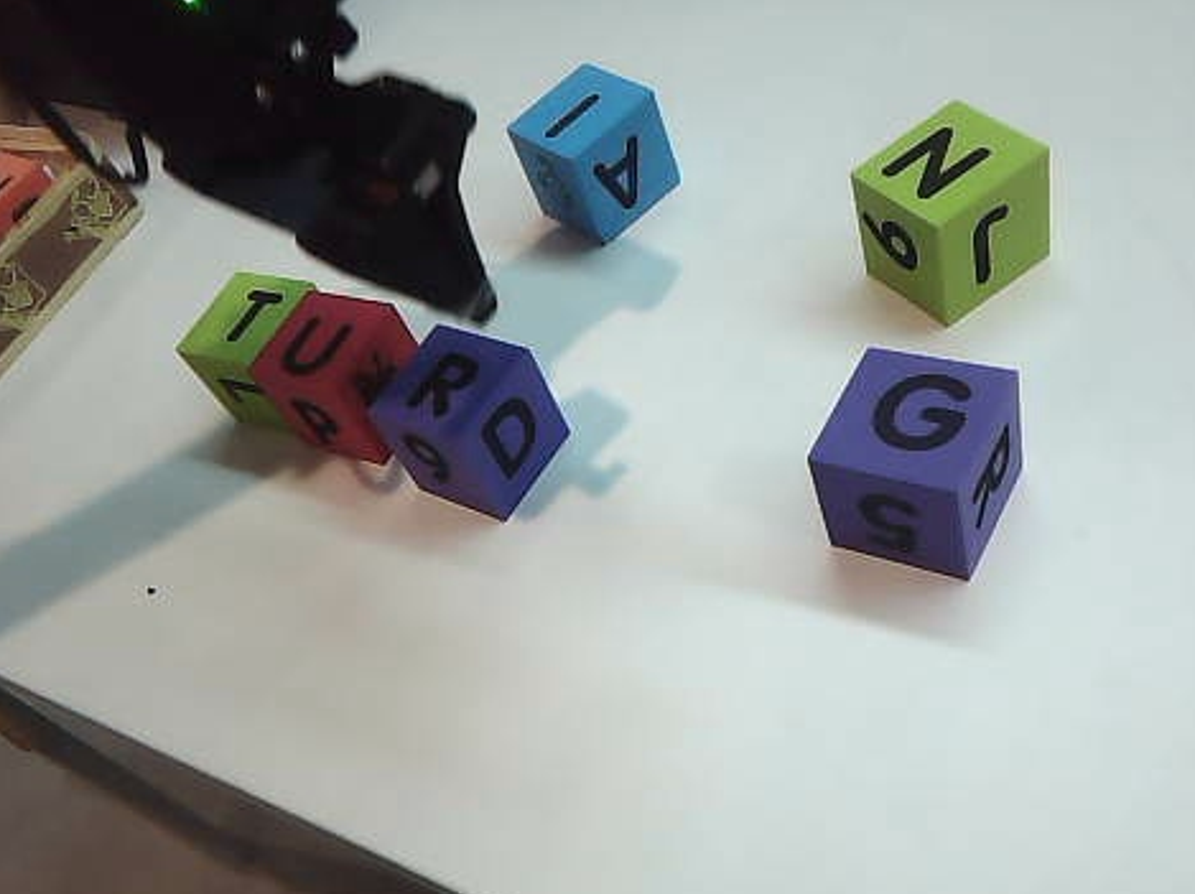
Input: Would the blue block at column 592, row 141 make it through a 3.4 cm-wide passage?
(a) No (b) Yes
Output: a
